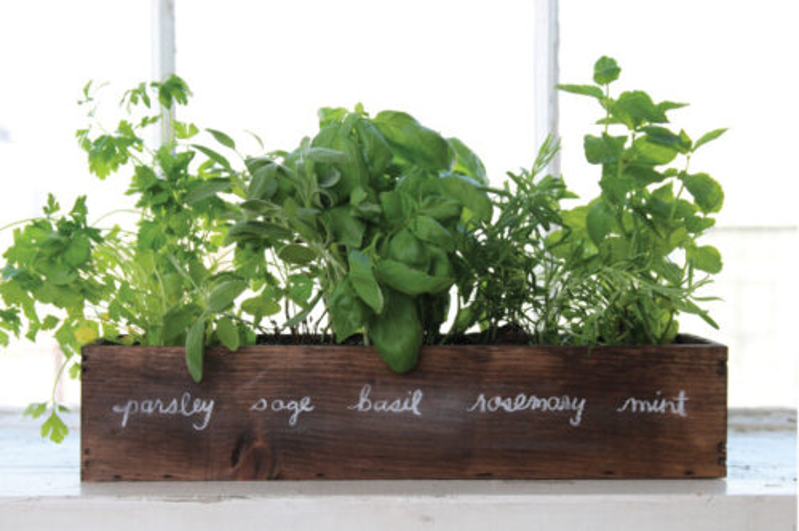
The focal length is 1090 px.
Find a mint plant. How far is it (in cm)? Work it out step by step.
Pixel: (638, 224)
Edges: (632, 343), (644, 93)
Apparent size = sqrt((644 - 632)^2 + (343 - 93)^2) = 250 px
True size ≈ 20.3 cm
Depth = focal length * true size / apparent size = 1090 * 20.3 / 250 = 88.5 cm
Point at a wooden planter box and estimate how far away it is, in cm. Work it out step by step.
Pixel: (408, 415)
Edges: (82, 415), (724, 410)
Apparent size = sqrt((724 - 82)^2 + (415 - 410)^2) = 642 px
True size ≈ 50.6 cm
Depth = focal length * true size / apparent size = 1090 * 50.6 / 642 = 85.9 cm
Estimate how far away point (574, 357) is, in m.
0.862
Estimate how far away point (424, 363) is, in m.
0.857
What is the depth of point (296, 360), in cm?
85.9
